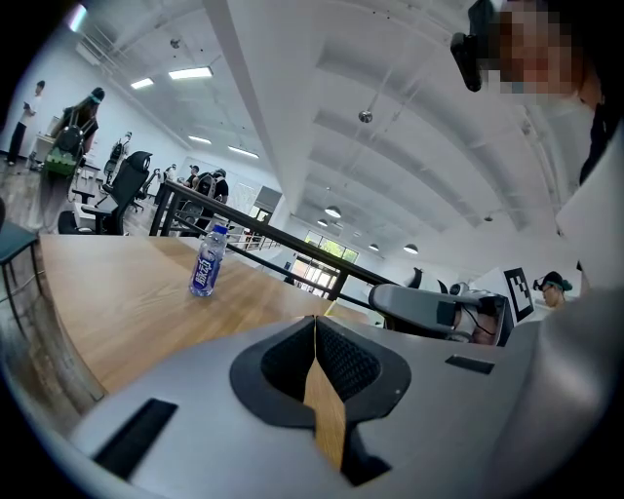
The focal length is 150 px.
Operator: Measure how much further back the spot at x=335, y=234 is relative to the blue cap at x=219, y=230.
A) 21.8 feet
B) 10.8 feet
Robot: A
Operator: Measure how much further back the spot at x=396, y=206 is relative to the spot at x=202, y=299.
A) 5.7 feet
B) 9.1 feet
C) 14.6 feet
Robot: C
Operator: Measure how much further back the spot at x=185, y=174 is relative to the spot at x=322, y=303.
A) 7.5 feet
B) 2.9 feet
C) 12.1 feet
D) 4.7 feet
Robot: C
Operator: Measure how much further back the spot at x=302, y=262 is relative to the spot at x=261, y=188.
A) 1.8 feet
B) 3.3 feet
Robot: B
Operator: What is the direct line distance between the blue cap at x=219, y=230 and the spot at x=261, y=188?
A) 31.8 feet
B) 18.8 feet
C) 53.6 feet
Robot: B
